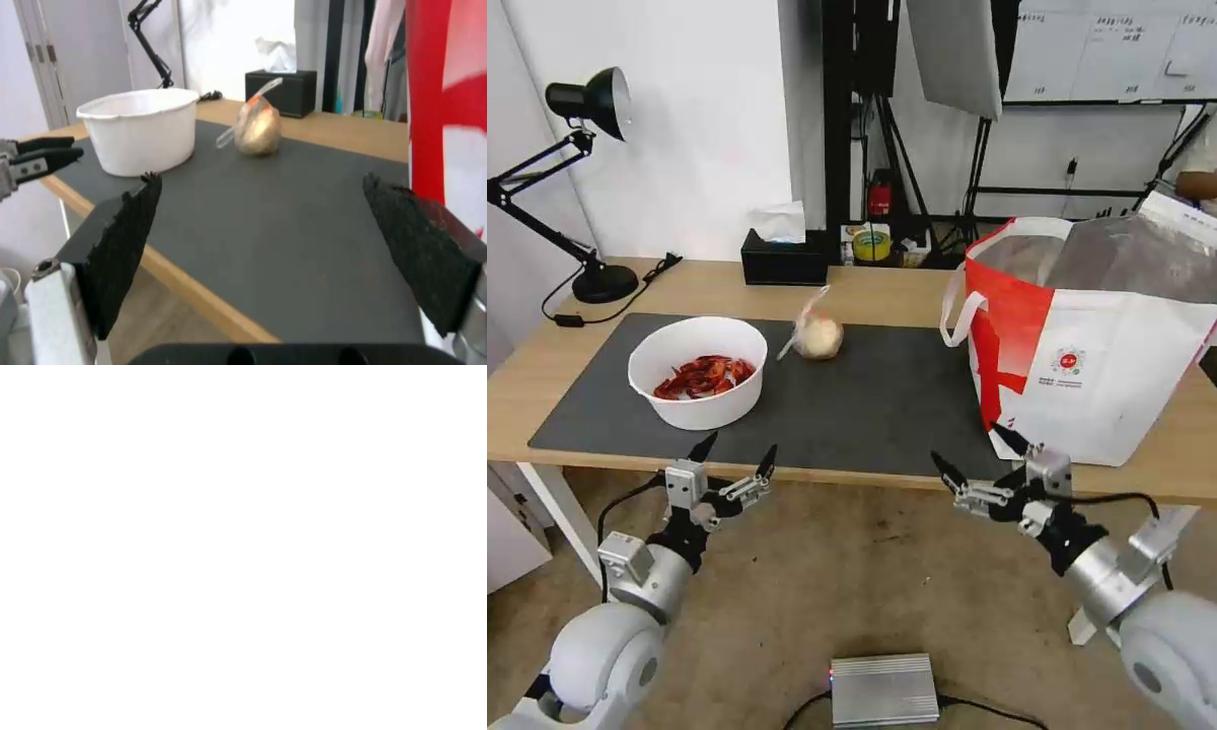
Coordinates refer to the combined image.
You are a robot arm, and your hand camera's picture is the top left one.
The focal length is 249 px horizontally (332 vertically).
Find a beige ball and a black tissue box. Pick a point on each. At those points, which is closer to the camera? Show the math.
Beige ball: pixel (257, 128), depth ≈ 50.5 cm
Black tissue box: pixel (287, 92), depth ≈ 75.0 cm
Comparison: 50.5 < 75.0
Answer: beige ball
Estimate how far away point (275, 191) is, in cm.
43.0
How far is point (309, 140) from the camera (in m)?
0.615
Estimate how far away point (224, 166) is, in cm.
51.5
